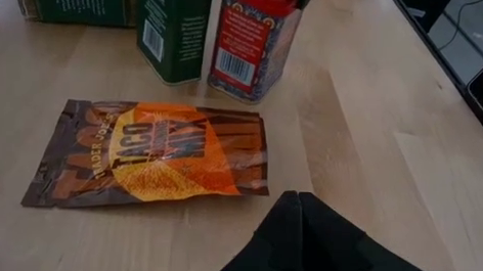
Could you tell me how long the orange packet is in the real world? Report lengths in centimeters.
About 12.4 cm.
